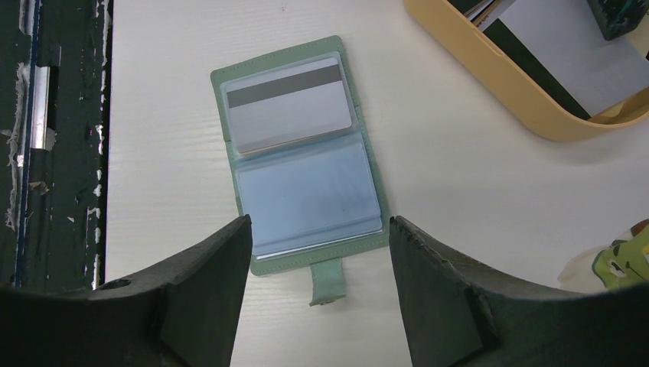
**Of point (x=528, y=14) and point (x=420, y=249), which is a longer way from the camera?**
point (x=528, y=14)

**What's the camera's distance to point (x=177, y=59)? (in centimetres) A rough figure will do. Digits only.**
26

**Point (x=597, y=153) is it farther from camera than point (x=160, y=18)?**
No.

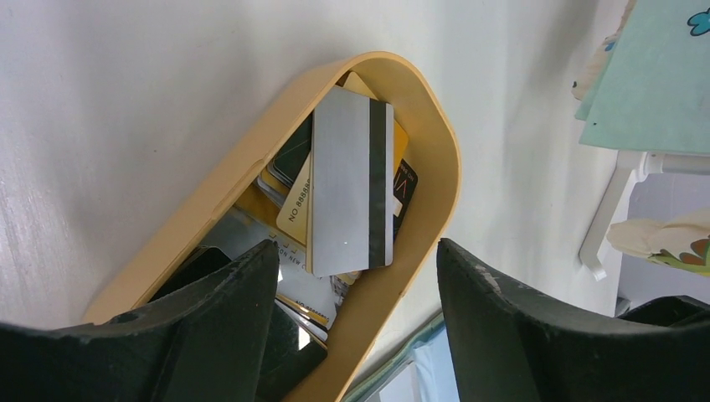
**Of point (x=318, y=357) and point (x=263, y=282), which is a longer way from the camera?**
point (x=318, y=357)

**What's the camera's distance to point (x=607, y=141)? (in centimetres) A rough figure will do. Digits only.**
22

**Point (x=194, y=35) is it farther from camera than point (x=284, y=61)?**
No.

